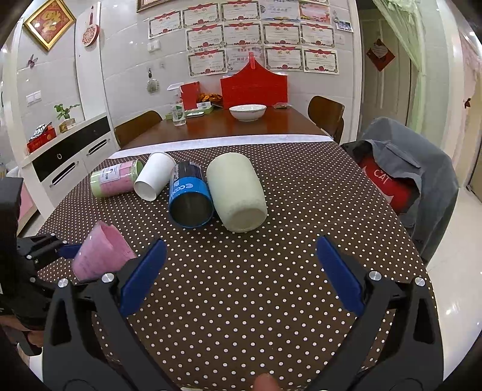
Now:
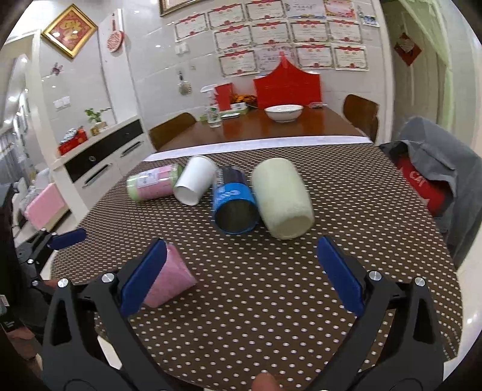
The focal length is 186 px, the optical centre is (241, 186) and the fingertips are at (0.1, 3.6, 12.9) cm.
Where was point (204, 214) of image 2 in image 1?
[162, 209]
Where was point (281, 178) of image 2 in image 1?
[235, 172]
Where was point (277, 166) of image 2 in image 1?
[232, 161]
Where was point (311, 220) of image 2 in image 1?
[265, 214]
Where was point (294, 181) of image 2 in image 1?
[249, 175]
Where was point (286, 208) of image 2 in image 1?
[240, 202]
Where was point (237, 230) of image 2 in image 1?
[192, 224]
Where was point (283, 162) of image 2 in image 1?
[239, 157]
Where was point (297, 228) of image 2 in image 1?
[251, 221]
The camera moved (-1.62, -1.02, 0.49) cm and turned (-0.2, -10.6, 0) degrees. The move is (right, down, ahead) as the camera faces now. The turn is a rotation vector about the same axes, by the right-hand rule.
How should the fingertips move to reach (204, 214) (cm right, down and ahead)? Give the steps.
Same point in image 1: (162, 209)
Lens distortion: small
Without the rotation = (162, 209) rotated by (0.2, 10.6, 0) degrees = (200, 207)
Parallax in y = 207 - 214 = -7 px, too small to triangulate
Depth by eye ≈ 34.1 cm
Right of the camera = (x - centre x) * depth / focal length = (204 - 241) * 34.1 / 186 = -6.8 cm
Down from the camera = (y - centre y) * depth / focal length = (214 - 186) * 34.1 / 186 = 5.1 cm
From the fingertips = (right, down, depth) - fingertips = (-6.8, 5.1, 34.1) - (0.1, 3.6, 12.9) = (-6.9, 1.5, 21.2) cm
Between the fingers? no
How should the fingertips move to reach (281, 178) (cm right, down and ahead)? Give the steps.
Same point in image 1: (235, 172)
Lens distortion: too large to triangulate
Depth by eye ≈ 25.6 cm
Right of the camera = (x - centre x) * depth / focal length = (281 - 241) * 25.6 / 186 = 5.5 cm
Down from the camera = (y - centre y) * depth / focal length = (178 - 186) * 25.6 / 186 = -1.1 cm
From the fingertips = (right, down, depth) - fingertips = (5.5, -1.1, 25.6) - (0.1, 3.6, 12.9) = (5.4, -4.7, 12.7) cm
Between the fingers? no
